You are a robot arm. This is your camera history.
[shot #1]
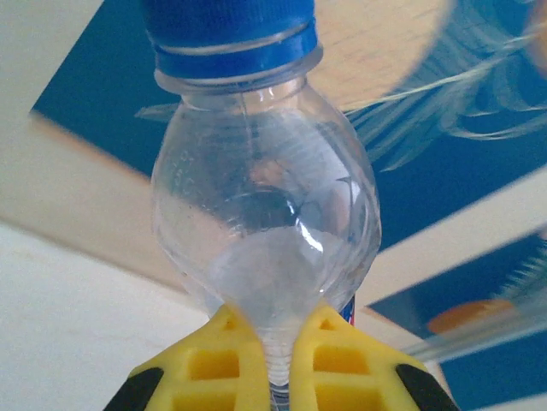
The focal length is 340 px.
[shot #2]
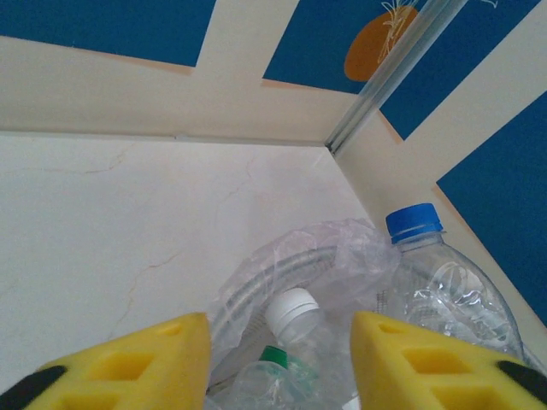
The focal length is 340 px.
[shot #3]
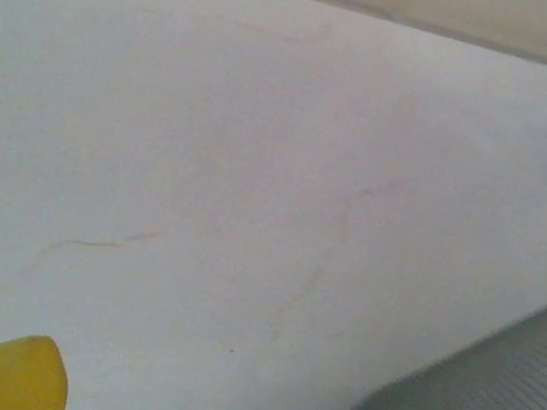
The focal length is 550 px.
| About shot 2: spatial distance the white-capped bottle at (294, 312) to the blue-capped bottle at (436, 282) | 0.084 m |
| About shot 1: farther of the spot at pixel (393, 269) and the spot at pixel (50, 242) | The spot at pixel (393, 269) |
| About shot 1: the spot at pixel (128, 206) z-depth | 0.353 m |
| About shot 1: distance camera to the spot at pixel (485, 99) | 0.309 m |
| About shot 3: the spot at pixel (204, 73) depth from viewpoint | 0.470 m |
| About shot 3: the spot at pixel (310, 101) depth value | 0.507 m |
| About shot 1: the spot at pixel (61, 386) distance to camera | 0.299 m |
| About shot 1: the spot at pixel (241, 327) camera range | 0.081 m |
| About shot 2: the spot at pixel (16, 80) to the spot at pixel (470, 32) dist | 0.707 m |
